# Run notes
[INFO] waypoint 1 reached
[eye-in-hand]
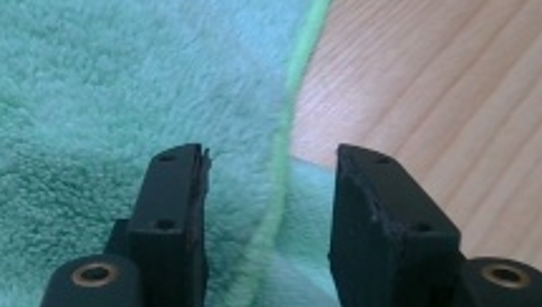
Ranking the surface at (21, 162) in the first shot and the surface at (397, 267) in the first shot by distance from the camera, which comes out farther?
surface at (21, 162) in the first shot
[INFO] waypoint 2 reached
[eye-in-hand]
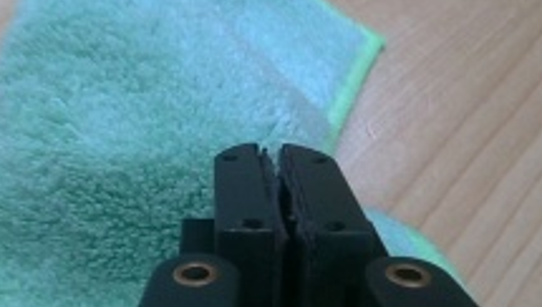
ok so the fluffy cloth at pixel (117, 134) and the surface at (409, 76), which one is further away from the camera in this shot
surface at (409, 76)
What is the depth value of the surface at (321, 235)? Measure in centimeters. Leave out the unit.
8.3
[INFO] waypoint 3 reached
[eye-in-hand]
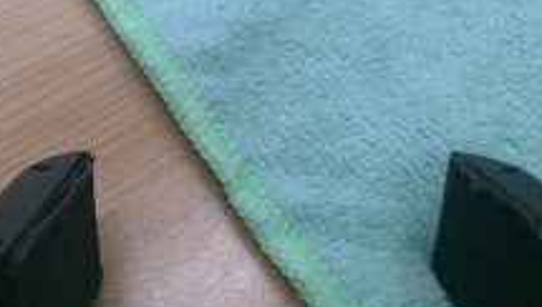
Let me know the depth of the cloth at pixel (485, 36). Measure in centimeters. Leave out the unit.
12.6
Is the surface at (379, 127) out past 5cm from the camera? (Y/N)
Y
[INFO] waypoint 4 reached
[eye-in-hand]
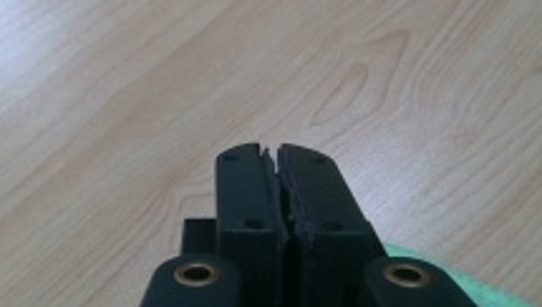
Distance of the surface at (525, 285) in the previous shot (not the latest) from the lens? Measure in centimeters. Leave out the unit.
7.4
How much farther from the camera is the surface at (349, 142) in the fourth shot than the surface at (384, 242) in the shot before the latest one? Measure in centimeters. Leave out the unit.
10.3
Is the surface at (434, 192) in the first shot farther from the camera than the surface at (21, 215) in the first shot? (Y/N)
Y
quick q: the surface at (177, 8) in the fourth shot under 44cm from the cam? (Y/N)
Y
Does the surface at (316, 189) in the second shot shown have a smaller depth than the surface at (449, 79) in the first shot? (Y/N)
Y
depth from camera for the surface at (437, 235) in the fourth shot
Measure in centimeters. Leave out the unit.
18.0
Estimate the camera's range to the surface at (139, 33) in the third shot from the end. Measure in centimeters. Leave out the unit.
18.6
